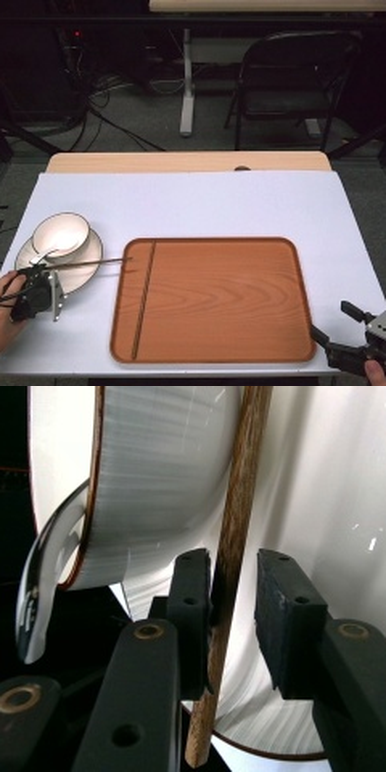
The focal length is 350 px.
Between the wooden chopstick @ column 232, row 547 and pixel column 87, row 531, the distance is 3.6 centimetres.
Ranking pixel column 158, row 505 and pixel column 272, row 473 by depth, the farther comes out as pixel column 272, row 473.
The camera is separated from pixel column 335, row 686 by 5.9 centimetres.
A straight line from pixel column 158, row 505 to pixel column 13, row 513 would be 132.5 centimetres long.
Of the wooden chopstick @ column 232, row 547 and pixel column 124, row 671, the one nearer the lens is pixel column 124, row 671.
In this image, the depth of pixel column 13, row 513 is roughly 124.0 centimetres.
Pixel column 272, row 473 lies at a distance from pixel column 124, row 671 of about 8.8 centimetres.
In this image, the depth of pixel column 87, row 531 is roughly 8.0 centimetres.
